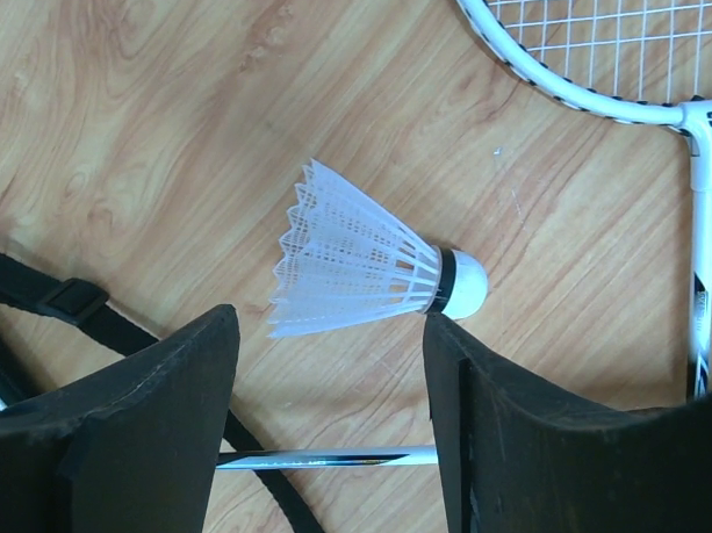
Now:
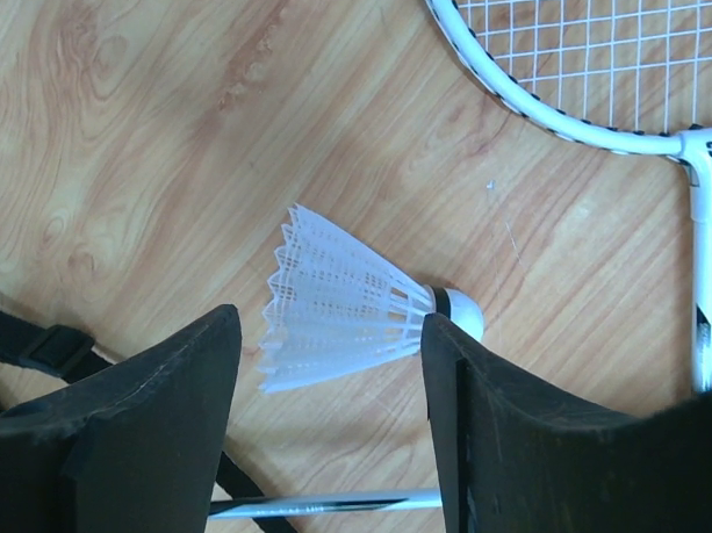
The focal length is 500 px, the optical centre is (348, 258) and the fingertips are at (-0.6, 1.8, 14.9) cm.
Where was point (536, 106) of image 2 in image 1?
[544, 73]
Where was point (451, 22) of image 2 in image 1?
out of view
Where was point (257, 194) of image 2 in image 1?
[273, 154]
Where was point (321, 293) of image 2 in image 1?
[331, 250]
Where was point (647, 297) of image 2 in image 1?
[647, 266]
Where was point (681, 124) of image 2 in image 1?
[683, 97]
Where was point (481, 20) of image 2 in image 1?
out of view
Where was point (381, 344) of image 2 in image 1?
[388, 301]
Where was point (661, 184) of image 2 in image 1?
[663, 155]
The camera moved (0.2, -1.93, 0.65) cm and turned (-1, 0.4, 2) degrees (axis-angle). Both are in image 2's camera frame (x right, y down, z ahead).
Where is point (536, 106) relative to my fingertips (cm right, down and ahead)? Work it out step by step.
Match in image 1: (544, 73)
Lens distortion: small
Corrected for the turn = (544, 73) rotated by (1, -0.4, -2) degrees = (535, 57)
Parallax in y = 57 − 106 = -49 px
Pixels from centre = 57 − 258 = -201 px
Depth = (focal length × move down − pixels from centre × move ahead) ÷ parallax = (500 × (-1.93) − (-201) × 0.65) ÷ (-49) = (-965 − (-130.65)) ÷ (-49) = -834.35 ÷ (-49) = 17.0 cm
Right of the camera = (x − centre x) × depth ÷ focal length = (536 − 348) × 17.0 ÷ 500 = 6.4 cm
Down from the camera = (y − centre y) × depth ÷ focal length = (106 − 258) × 17.0 ÷ 500 = -5.2 cm
From the fingertips = (right, down, depth) − fingertips = (6.4, -5.2, 17.0) − (-0.6, 1.8, 14.9) = (7.0, -7.0, 2.1) cm
Between the fingers? no
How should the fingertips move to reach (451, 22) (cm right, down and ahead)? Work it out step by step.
Match in image 1: out of view, so can't triangulate
Depth ≈ 16.5 cm
Right of the camera = (x − centre x) × depth ÷ focal length = (451 − 348) × 16.5 ÷ 500 = 3.4 cm
Down from the camera = (y − centre y) × depth ÷ focal length = (22 − 258) × 16.5 ÷ 500 = -7.8 cm
From the fingertips = (right, down, depth) − fingertips = (3.4, -7.8, 16.5) − (-0.6, 1.8, 14.9) = (4.0, -9.6, 1.6) cm
Between the fingers? no
